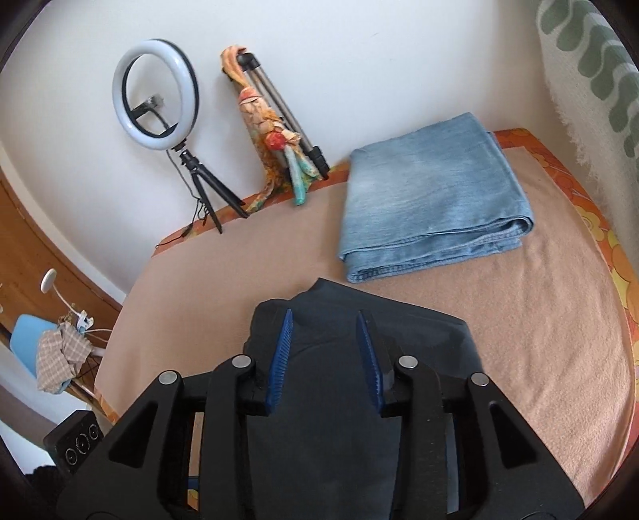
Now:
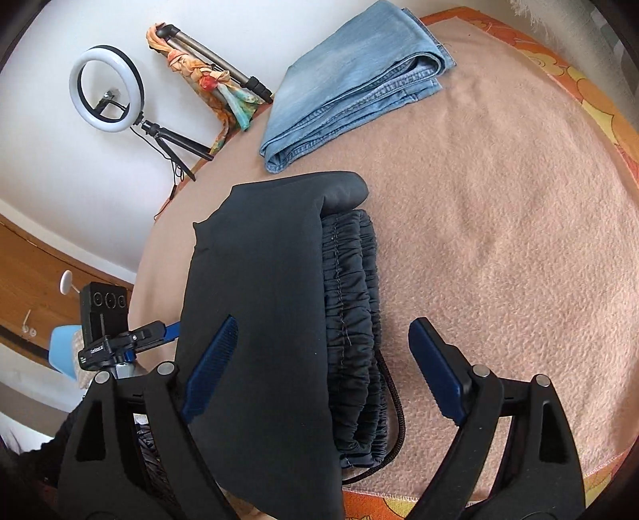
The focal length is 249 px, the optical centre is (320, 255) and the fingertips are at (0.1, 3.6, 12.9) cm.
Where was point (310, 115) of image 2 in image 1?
[407, 239]
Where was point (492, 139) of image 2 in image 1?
[552, 308]
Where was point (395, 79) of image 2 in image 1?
[494, 233]
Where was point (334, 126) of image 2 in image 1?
[428, 259]
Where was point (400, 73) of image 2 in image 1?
[499, 228]
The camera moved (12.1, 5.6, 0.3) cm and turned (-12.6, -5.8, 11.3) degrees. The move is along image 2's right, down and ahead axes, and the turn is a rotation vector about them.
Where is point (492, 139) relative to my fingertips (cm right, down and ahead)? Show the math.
Match in image 1: (552, 308)
Lens distortion: too large to triangulate
Estimated depth ≈ 13.3 cm
Right of the camera ≈ 12.4 cm
Down from the camera ≈ -8.3 cm
Offset = (right, down, depth) - fingertips = (12.4, -8.3, 13.3) - (0.1, 3.6, 12.9) = (12.3, -11.9, 0.4) cm
Between the fingers? no
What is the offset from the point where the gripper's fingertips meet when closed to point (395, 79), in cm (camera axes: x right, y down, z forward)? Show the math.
Match in image 1: (494, 233)
Lens distortion: too large to triangulate
Estimated depth ≈ 17.6 cm
Right of the camera ≈ 6.7 cm
Down from the camera ≈ -15.9 cm
Offset = (right, down, depth) - fingertips = (6.7, -15.9, 17.6) - (0.1, 3.6, 12.9) = (6.6, -19.5, 4.7) cm
Between the fingers? no
